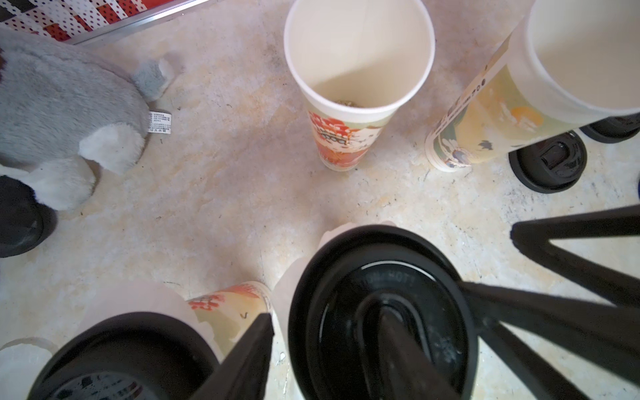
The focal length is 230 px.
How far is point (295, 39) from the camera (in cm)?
13.7
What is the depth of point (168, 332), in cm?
10.4
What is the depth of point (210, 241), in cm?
28.2
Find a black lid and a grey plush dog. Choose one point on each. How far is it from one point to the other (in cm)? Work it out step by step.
Black lid: at (378, 267), depth ≈ 9.6 cm
Grey plush dog: at (74, 110), depth ≈ 22.1 cm
Offset across the image ≈ 29.0 cm
Depth offset = 22.1 - 9.6 = 12.5 cm
Total distance = √(offset across the image² + depth offset²) = √(29.0² + 12.5²) = 31.6 cm
